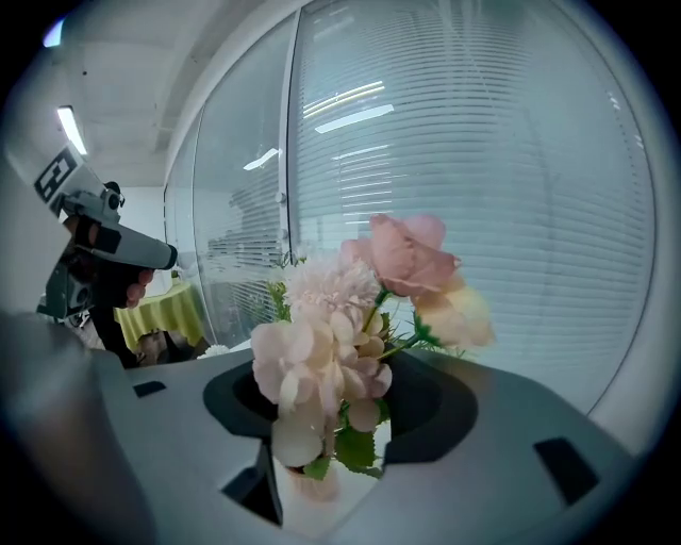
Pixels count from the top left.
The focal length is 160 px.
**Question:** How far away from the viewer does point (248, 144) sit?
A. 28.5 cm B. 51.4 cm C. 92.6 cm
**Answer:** B

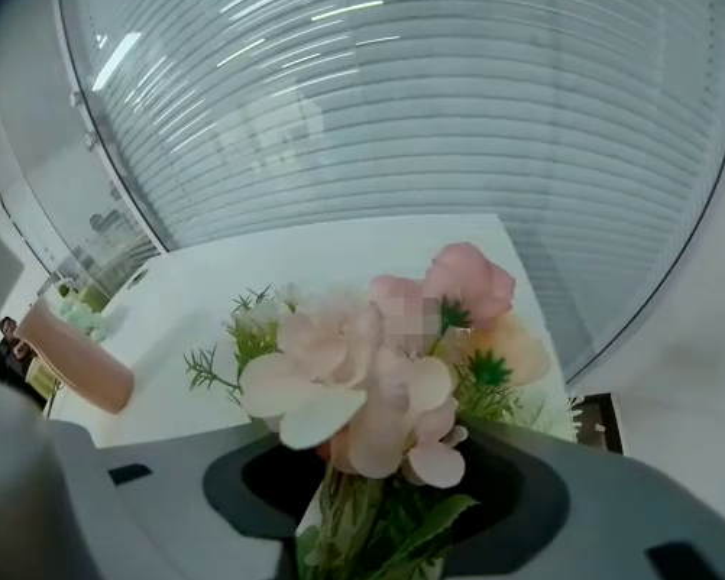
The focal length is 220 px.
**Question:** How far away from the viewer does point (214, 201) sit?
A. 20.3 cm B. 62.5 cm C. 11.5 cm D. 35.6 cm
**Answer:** D

